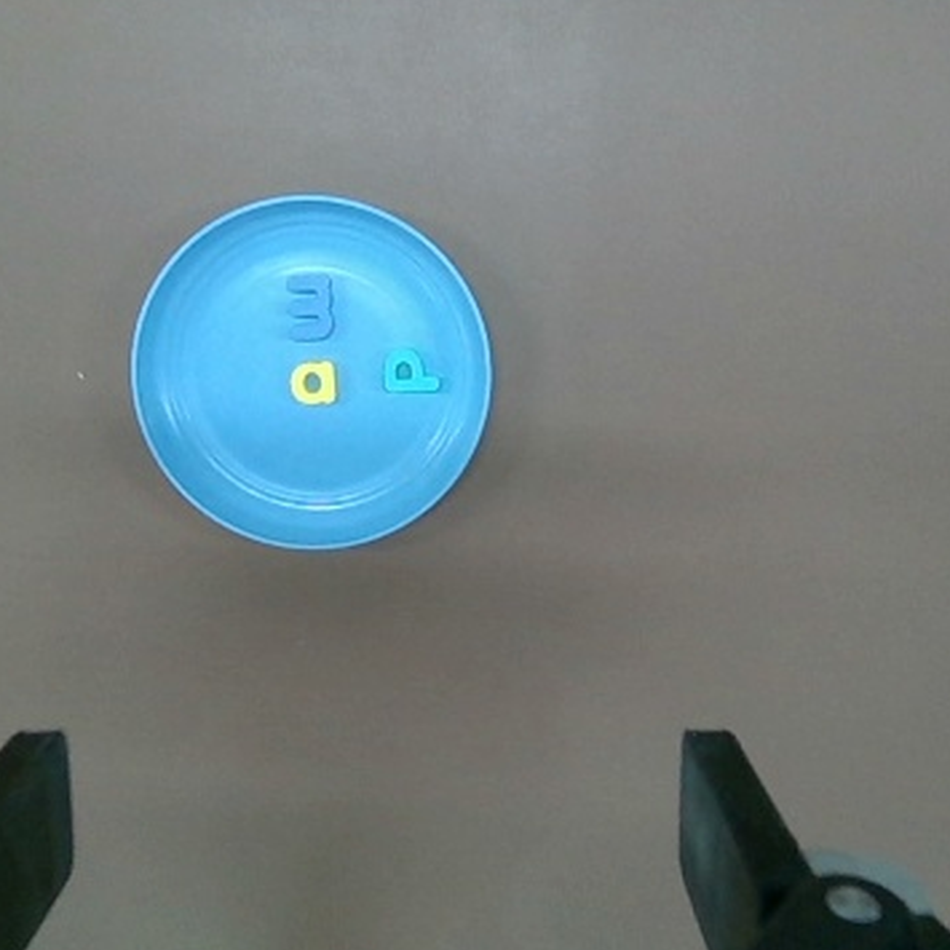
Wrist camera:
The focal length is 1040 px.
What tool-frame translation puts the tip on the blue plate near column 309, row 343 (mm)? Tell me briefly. Shift 67 mm left, 35 mm up and 425 mm forward.
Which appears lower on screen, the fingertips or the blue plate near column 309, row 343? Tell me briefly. The fingertips are lower in the picture.
